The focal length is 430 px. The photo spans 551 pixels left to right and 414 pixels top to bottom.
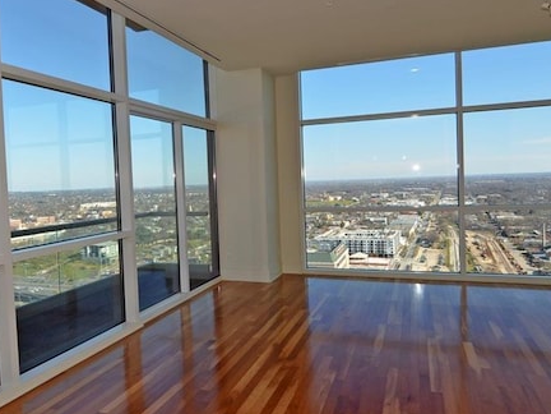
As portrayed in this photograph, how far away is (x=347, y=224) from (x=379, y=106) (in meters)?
1.74

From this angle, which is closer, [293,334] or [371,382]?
[371,382]

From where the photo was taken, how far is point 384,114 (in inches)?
242

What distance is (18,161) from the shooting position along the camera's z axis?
3032 mm

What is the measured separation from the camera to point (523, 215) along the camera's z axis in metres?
5.78

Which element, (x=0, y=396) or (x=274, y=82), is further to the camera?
(x=274, y=82)

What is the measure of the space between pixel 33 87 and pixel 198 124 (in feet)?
8.56

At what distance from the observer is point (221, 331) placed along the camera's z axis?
162 inches

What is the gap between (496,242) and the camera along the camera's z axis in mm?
5891

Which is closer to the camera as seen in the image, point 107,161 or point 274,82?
point 107,161

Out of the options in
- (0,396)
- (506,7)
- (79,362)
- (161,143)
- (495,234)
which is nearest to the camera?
(0,396)

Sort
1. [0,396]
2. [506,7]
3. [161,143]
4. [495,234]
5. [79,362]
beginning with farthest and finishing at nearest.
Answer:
[495,234]
[161,143]
[506,7]
[79,362]
[0,396]

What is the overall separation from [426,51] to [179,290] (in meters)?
4.26

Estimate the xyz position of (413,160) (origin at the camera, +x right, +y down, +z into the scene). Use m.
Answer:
(1.91, -0.65, 6.12)

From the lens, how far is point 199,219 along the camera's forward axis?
581 centimetres

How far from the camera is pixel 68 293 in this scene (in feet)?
11.8

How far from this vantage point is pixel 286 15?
399cm

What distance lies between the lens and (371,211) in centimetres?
630

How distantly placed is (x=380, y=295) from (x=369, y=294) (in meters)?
0.14

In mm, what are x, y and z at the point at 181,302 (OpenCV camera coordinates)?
(-1114, 1117, 5101)

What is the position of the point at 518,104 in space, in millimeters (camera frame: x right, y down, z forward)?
(3074, -1314, 5653)

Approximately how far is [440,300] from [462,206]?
1550mm

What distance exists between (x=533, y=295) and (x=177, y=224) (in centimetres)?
421
